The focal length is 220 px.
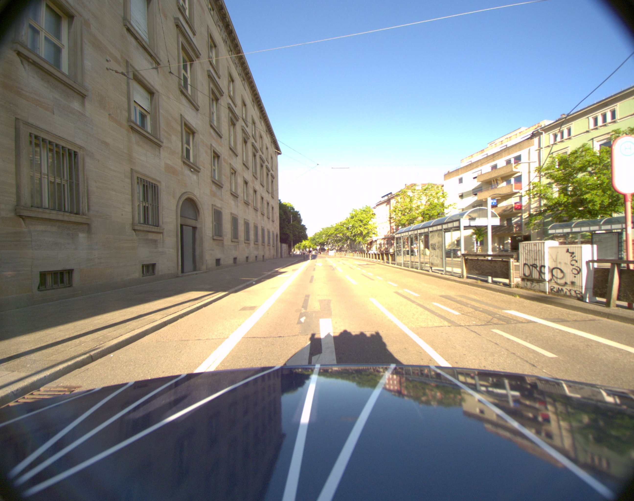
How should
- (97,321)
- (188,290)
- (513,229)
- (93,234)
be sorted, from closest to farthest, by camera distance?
(97,321), (93,234), (188,290), (513,229)

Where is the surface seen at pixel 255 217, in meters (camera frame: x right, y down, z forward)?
(-7.33, -4.16, 26.10)

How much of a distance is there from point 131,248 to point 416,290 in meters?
11.2

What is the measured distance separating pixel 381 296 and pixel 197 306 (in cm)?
594

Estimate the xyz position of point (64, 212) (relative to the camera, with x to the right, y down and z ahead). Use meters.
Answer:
(-7.73, -1.23, 6.79)

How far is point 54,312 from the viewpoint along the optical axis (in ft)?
18.8

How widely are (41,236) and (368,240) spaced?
217ft

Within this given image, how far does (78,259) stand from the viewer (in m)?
6.89

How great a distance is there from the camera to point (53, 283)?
6.46 m

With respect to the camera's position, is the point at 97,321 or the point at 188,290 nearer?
the point at 97,321

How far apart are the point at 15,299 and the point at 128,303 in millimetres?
2134

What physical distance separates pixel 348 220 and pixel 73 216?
206 feet

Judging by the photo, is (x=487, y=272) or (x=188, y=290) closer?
(x=487, y=272)

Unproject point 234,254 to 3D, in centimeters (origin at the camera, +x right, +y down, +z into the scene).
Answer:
(-731, 11, 1941)

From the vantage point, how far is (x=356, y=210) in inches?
2624

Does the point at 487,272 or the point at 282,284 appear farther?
the point at 282,284

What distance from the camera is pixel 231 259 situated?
732 inches

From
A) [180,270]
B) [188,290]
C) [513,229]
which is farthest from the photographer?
[513,229]

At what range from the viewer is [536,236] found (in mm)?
28648

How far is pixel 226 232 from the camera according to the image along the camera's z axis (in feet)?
58.4

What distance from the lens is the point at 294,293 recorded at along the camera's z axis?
863cm

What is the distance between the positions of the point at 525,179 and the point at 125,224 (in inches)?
1648

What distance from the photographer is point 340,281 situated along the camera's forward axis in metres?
11.6
